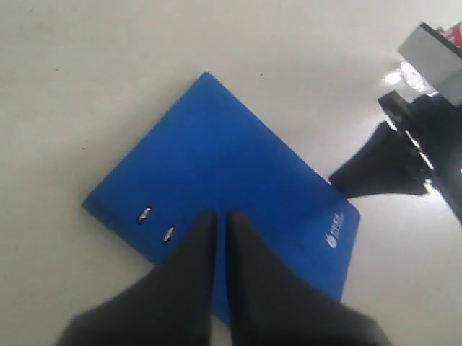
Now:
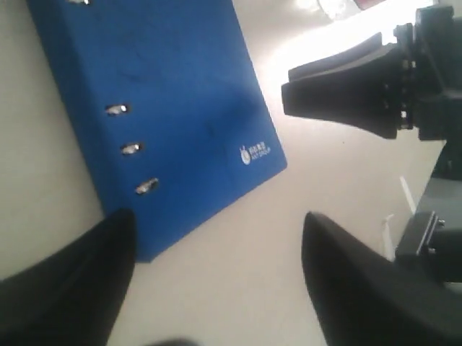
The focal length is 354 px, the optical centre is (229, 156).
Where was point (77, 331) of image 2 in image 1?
on the gripper
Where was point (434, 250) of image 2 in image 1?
out of view
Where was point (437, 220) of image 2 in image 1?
out of view
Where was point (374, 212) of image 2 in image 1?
out of view
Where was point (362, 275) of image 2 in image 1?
on the gripper
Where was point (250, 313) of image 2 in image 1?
hidden
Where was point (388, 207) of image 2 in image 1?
out of view
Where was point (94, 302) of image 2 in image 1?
on the gripper
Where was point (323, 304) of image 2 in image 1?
on the gripper
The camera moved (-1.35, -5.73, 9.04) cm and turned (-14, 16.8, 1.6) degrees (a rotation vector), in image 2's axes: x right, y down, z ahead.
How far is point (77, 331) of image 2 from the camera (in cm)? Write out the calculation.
Same point in image 1: it moves with the camera, so can't triangulate
Estimated depth ≈ 7.4 cm
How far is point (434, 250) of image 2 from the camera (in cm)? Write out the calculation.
Same point in image 1: out of view, so can't triangulate
Estimated depth ≈ 42.8 cm
